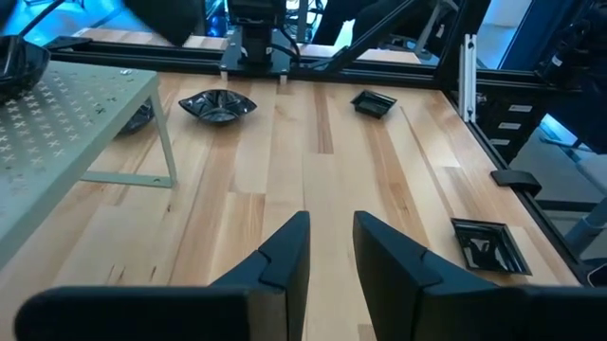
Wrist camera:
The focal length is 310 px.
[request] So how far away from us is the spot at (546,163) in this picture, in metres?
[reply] 1.94m
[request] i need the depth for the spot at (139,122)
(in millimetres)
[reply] 420mm
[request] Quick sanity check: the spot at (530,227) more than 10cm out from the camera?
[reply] Yep
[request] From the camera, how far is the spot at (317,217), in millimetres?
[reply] 339mm
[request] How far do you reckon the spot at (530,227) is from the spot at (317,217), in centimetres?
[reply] 25cm
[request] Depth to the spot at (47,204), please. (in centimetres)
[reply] 16cm
